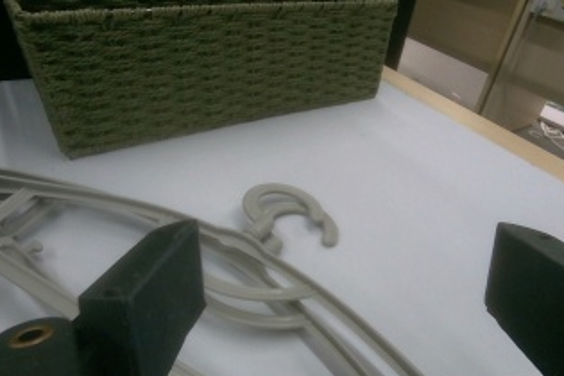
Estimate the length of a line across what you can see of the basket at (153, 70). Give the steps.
True span ≈ 37.2 cm
Opposite edges: (34, 78), (378, 78)
Apparent span = 378 - 34 = 344 px
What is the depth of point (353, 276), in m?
0.279
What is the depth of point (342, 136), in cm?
43.4
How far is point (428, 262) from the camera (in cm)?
29.8
